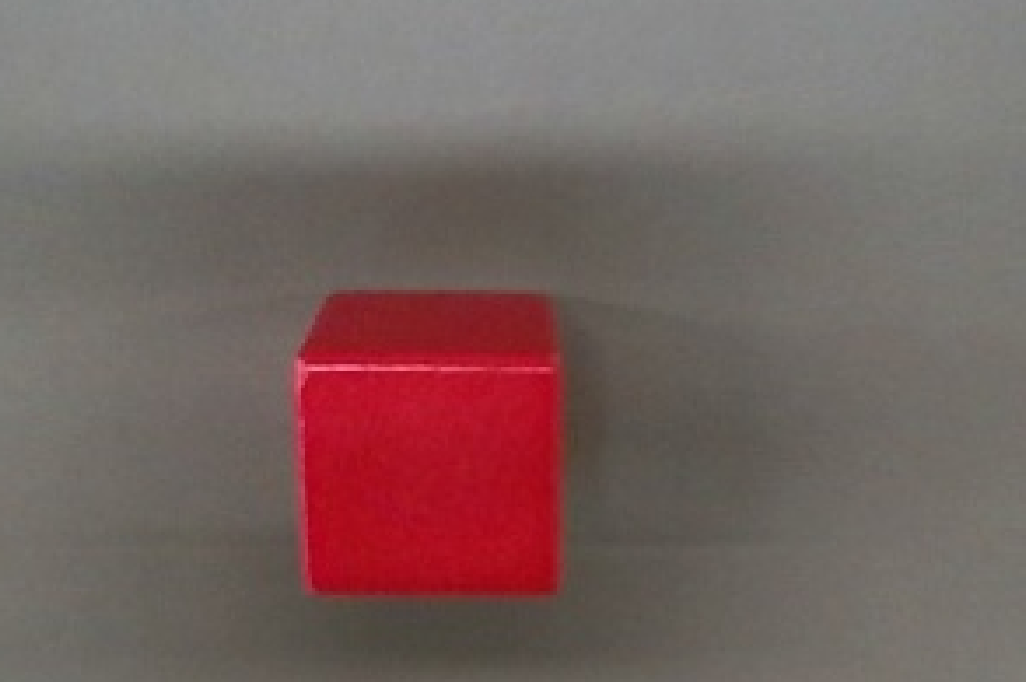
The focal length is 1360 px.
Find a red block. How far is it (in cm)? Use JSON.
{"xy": [428, 393], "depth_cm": 25.0}
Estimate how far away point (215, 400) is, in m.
0.300
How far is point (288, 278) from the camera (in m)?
0.291
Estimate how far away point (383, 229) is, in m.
0.288
